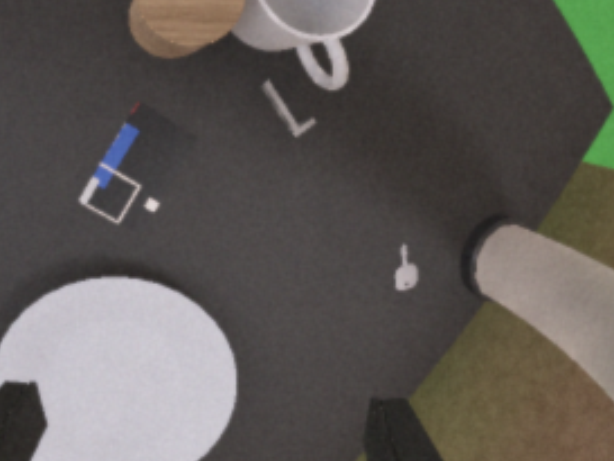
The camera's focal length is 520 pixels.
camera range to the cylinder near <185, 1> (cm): 26.8
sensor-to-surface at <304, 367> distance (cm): 46.6
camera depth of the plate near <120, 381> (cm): 39.6
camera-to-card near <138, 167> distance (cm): 36.6
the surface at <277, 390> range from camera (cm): 46.1
